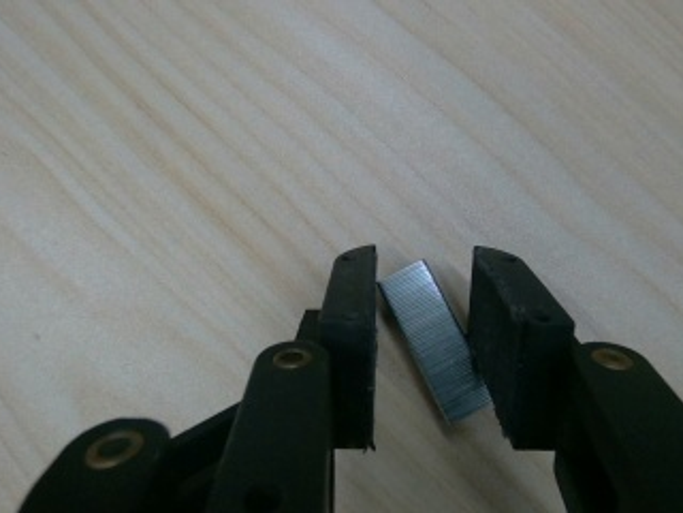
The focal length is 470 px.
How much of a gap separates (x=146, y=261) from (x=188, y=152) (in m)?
0.030

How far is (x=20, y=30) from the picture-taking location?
135mm

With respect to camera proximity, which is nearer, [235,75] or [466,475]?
[466,475]

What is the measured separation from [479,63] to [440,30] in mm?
14

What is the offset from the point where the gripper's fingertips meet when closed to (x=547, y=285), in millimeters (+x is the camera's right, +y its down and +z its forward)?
(33, 1, 1)

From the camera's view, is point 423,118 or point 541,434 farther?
point 423,118

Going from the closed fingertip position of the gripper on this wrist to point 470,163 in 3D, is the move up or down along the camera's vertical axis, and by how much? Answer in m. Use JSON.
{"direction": "up", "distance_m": 0.031}

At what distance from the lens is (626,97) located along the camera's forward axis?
0.120 metres

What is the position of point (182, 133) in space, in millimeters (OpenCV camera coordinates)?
(-41, -32, 126)

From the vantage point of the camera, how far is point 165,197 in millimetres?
123

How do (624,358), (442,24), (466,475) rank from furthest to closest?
(442,24) > (466,475) > (624,358)

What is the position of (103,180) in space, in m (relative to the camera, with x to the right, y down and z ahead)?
(-0.061, -0.020, 0.125)

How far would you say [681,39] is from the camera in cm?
12.2

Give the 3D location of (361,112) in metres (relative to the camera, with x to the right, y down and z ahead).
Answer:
(0.006, -0.039, 0.124)

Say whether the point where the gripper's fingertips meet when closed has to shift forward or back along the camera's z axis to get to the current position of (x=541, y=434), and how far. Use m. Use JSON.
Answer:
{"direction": "back", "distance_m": 0.040}

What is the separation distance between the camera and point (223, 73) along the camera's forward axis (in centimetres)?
12.9

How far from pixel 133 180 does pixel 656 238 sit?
0.136 meters

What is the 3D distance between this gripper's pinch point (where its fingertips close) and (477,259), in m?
0.026

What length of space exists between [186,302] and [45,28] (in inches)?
3.44

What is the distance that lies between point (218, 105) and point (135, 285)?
5.1 cm

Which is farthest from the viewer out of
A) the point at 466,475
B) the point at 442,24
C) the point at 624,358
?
the point at 442,24

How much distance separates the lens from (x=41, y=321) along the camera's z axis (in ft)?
0.393

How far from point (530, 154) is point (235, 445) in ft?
0.334

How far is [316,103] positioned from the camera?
4.93 inches

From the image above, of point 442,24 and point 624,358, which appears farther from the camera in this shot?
point 442,24

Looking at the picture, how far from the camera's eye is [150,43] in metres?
0.132

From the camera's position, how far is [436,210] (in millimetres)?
118
